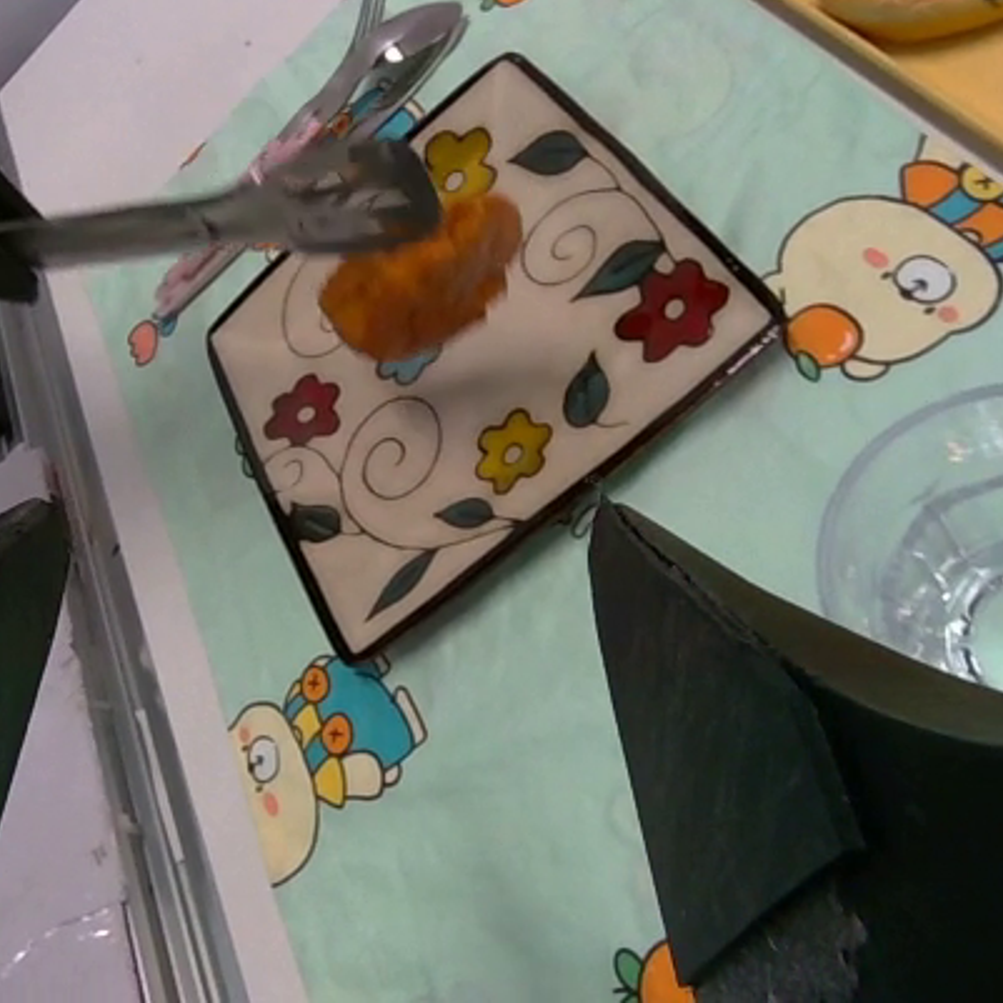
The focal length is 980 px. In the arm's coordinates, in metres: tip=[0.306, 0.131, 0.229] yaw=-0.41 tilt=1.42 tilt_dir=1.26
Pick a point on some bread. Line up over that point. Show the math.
Bread: pixel (418, 271)
Going straight down, the gripper lands at: (728, 747)
Gap right in the picture ≈ -0.053 m
Gap up in the picture ≈ 0.147 m
Picture right, in the arm's axes = (cos(yaw), sin(yaw)) = (cos(-0.41), sin(-0.41)) = (0.917, -0.399)
Picture up, in the arm's axes = (-sin(yaw), cos(yaw)) = (0.399, 0.917)
Move = gap right × picture right + gap up × picture up = -0.053 × (0.917, -0.399) + 0.147 × (0.399, 0.917) = (0.010, 0.156) m
New position = tip + move = (0.306, 0.131) + (0.010, 0.156) = (0.316, 0.287) m
Length of the move = √(0.010² + 0.156²) = 0.156 m
Lined up already (within 0.02 m)? 0.156 ≥ 0.02, so no
